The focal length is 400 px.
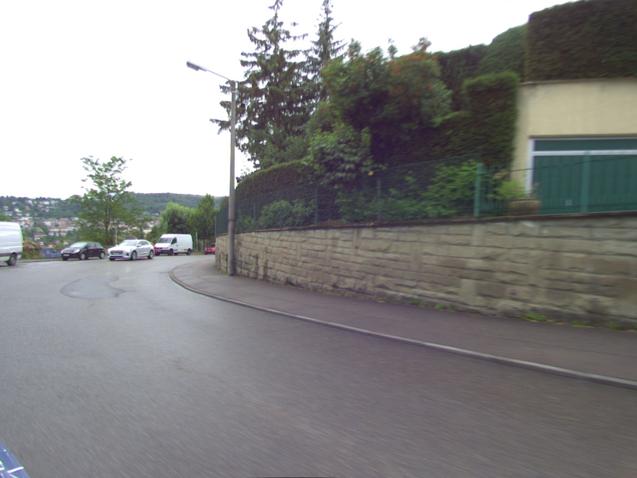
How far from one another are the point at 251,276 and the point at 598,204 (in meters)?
10.7

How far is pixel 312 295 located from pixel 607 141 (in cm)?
698

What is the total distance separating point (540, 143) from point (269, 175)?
366 inches

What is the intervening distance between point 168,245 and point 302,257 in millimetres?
34599

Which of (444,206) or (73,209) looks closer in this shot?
(444,206)

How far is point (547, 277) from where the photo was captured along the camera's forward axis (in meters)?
7.13

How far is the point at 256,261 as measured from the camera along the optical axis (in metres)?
14.8

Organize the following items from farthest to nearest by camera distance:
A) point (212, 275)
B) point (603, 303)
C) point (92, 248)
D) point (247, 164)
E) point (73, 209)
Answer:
point (73, 209) > point (92, 248) > point (247, 164) > point (212, 275) > point (603, 303)

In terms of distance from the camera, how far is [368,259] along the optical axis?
9.89m

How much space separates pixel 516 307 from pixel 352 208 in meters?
4.55

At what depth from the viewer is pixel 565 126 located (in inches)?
321

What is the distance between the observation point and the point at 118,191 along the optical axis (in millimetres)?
45302

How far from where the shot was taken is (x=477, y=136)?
28.5 ft

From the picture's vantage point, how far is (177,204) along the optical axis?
55.6 m

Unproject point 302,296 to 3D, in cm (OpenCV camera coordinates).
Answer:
(-41, 141, 1003)

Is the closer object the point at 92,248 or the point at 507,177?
the point at 507,177

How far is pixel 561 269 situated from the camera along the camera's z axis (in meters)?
6.97

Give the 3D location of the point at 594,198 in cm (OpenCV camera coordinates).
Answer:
(545, -79, 817)

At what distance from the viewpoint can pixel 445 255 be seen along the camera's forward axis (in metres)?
8.43

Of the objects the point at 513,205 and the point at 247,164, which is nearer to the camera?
the point at 513,205

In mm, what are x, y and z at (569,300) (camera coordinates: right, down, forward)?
(4199, 1002, 6910)

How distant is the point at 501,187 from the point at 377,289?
3.49 metres

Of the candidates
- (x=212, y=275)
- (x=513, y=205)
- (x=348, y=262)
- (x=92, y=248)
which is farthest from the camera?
(x=92, y=248)
